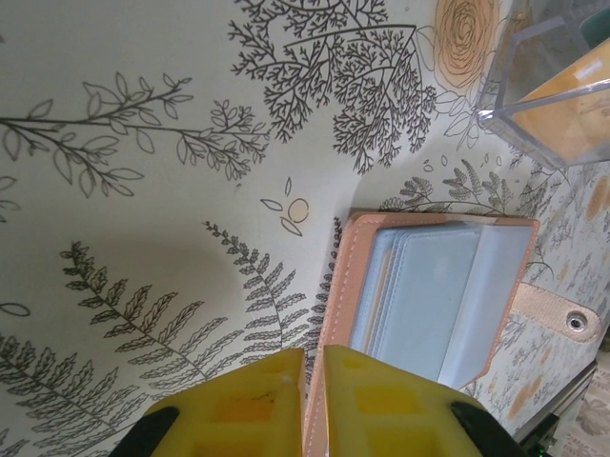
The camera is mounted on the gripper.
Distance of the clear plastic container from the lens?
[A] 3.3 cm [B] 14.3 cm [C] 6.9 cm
[B] 14.3 cm

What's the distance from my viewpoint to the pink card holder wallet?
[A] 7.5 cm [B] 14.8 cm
[B] 14.8 cm

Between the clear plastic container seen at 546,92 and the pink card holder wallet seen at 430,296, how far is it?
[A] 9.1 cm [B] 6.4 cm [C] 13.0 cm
[A] 9.1 cm

